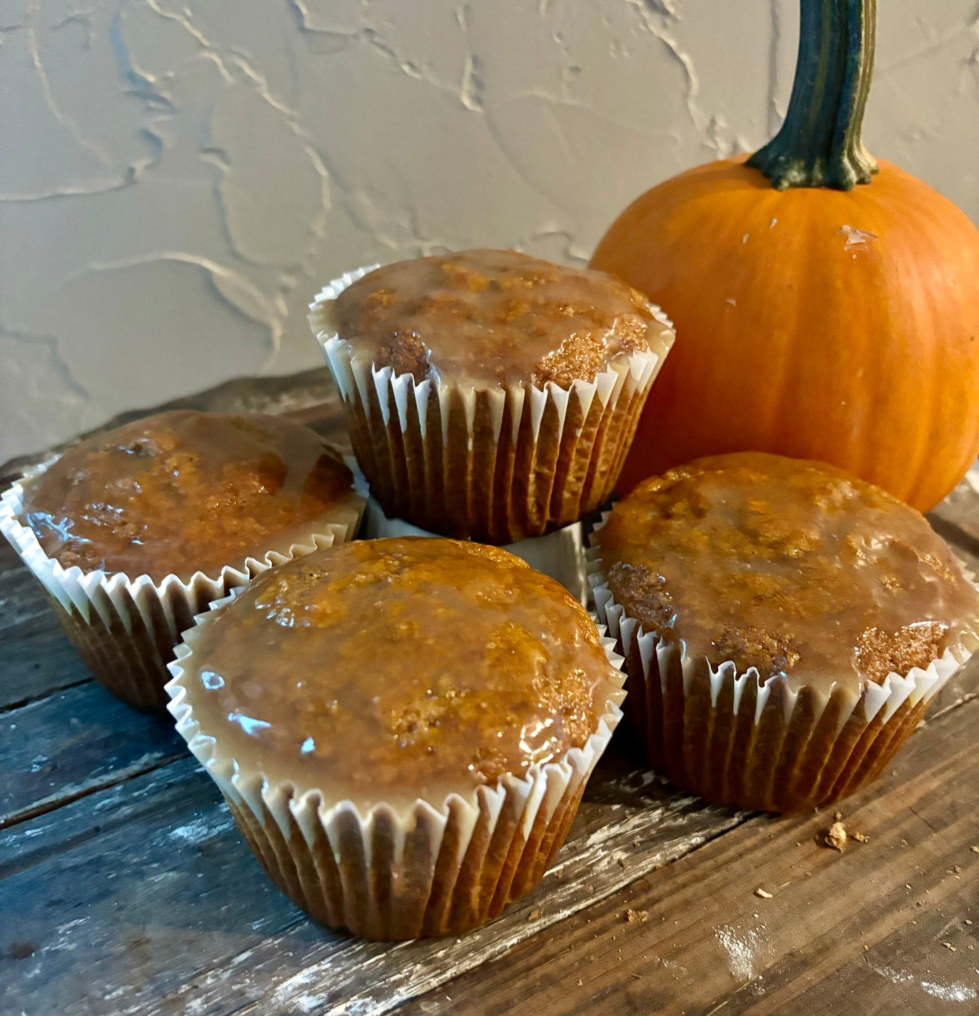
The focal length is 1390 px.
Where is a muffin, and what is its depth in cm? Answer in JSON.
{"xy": [398, 729], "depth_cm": 21.8}
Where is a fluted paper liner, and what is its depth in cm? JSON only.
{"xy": [402, 842], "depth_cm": 21.7}
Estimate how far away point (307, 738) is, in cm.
21.8
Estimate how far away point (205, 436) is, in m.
0.291
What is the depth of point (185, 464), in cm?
28.2
